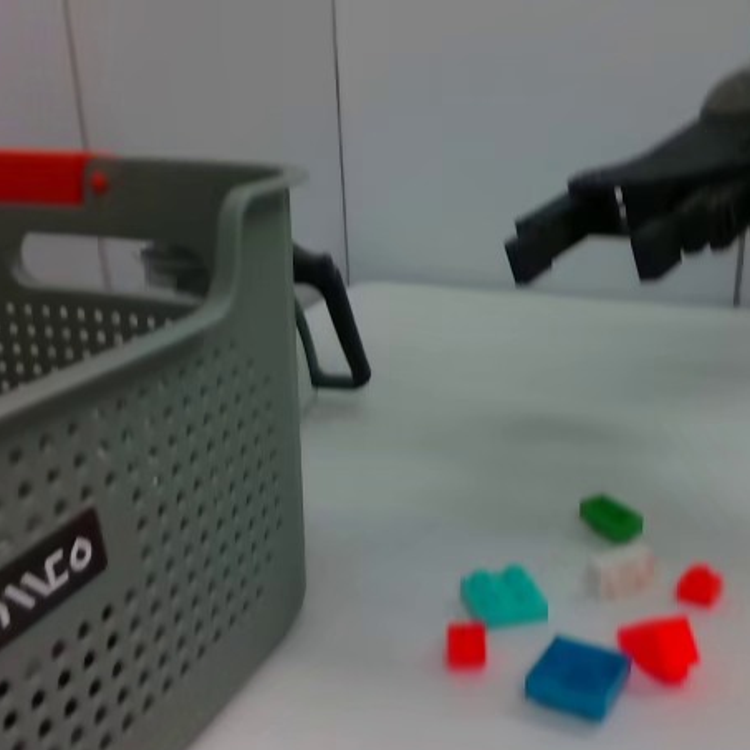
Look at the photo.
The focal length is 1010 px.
What gripper opening do I need for the small white block at [620, 572]?
My estimate is 0.8in.
Distance between the green block at [613, 520] and the small white block at [620, 572] please
Approximately 1.9in.
I want the one farther from the camera, the small white block at [620, 572] or the grey perforated storage bin.
It would be the small white block.
